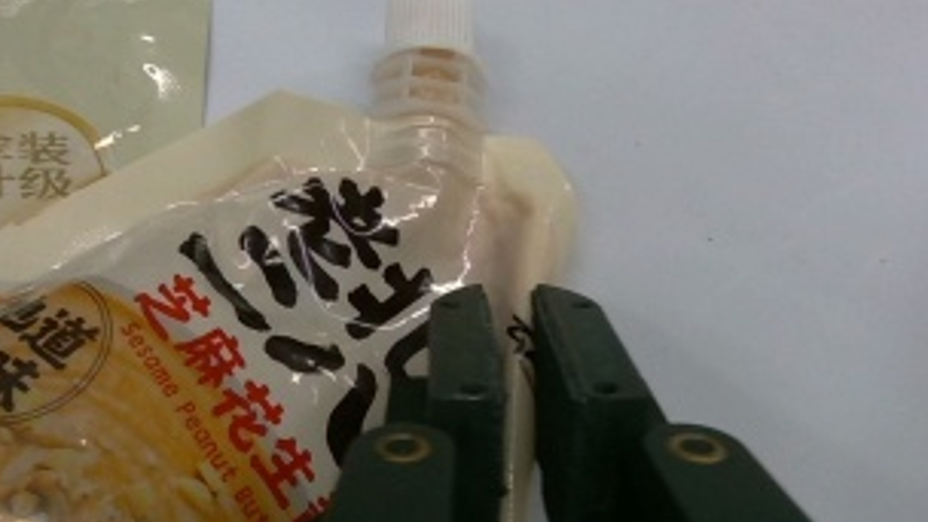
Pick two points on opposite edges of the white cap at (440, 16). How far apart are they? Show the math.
Real span ≈ 1.8 cm
Edge pixels: (387, 13), (470, 19)
Apparent span = sqrt((470 - 387)^2 + (19 - 13)^2) = 83 px
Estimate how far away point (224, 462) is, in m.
0.074
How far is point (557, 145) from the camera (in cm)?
13.6
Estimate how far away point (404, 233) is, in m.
0.097
